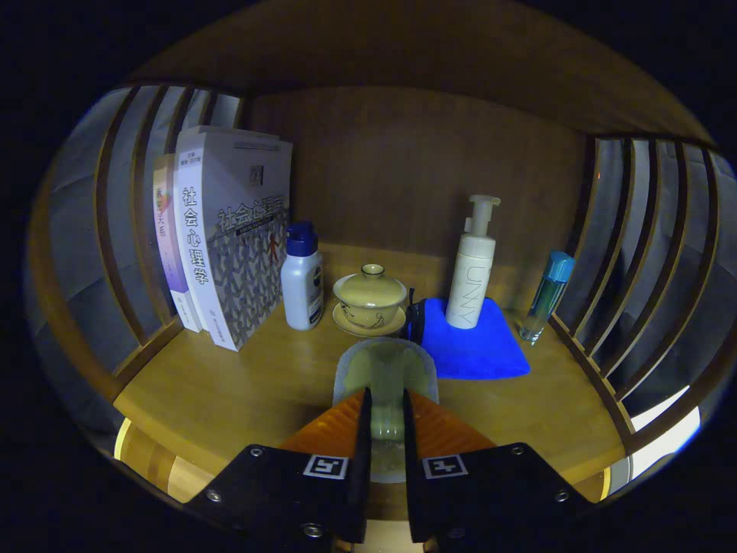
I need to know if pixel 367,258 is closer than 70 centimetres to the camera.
yes
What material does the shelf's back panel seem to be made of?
The back panel seems to be made of wood.
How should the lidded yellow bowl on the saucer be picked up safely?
Lift it gently by its saucer and keep it level, so the loose lid doesn't slide off.
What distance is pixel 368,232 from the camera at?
34.5 centimetres
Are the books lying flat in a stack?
No, the books are standing upright on the left side of the shelf.
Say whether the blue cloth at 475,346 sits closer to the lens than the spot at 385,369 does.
no
